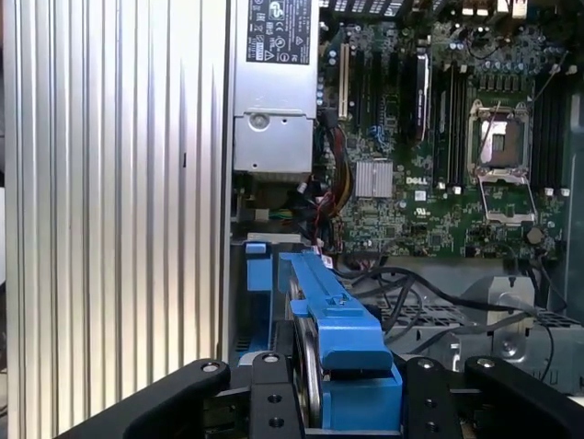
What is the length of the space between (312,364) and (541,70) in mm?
516

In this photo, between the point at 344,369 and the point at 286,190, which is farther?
the point at 286,190

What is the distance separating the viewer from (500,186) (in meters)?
0.46

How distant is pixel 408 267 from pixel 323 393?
0.40 meters

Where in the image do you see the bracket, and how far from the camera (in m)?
[341, 340], 0.101 m

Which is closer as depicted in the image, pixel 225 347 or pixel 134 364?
pixel 225 347

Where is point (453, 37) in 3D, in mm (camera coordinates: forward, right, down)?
(449, 200, -225)

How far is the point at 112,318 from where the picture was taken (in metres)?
0.47

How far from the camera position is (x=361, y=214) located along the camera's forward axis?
45.5 cm

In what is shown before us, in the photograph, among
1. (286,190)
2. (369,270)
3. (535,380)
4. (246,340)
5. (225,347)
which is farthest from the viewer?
(369,270)

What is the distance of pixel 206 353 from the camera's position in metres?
0.47

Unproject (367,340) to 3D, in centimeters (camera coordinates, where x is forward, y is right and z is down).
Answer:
(10.1, 2.1, 3.4)

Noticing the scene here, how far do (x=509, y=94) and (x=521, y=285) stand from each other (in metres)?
0.24

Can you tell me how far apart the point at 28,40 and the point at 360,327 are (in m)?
0.56

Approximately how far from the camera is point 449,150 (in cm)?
45.3

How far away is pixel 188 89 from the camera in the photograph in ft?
1.55

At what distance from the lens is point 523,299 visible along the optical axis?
374mm

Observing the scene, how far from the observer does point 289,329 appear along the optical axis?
0.439 ft
